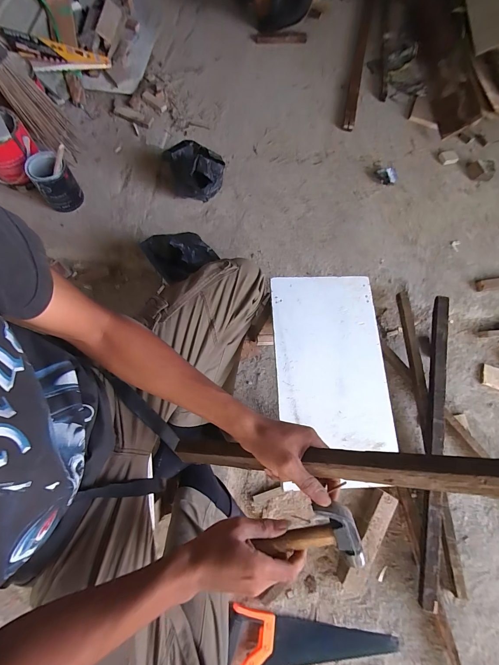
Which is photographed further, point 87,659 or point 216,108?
point 216,108

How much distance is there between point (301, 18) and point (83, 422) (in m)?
1.666

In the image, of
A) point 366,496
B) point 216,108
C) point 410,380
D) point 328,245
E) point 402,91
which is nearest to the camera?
point 366,496

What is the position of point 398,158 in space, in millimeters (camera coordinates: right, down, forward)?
(533, -623, 1097)

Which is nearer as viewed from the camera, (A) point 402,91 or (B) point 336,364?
(B) point 336,364

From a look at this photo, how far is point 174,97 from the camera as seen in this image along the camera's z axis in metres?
1.066

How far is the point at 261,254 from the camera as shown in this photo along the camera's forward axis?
910mm

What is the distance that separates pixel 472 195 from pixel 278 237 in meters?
0.725

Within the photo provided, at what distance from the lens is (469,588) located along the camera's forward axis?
73.3 cm

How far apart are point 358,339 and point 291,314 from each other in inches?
5.88

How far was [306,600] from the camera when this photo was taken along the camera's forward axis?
693 mm

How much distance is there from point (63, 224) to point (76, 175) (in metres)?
0.190

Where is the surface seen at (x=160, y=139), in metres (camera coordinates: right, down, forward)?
(-0.311, -0.666, 1.011)

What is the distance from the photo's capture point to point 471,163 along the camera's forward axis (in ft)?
3.649

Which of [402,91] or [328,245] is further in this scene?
[402,91]

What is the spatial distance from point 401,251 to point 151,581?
3.380 ft

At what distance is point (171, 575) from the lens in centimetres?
32.0

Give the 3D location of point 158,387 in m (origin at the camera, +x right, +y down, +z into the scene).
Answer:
(-0.120, 0.073, 0.374)

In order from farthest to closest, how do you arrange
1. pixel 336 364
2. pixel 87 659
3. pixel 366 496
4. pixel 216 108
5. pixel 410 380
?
pixel 216 108 → pixel 410 380 → pixel 366 496 → pixel 336 364 → pixel 87 659

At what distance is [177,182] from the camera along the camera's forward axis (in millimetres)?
875

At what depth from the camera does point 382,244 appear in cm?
96.4

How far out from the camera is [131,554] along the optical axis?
402 mm

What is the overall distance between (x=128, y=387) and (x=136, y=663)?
0.347 metres
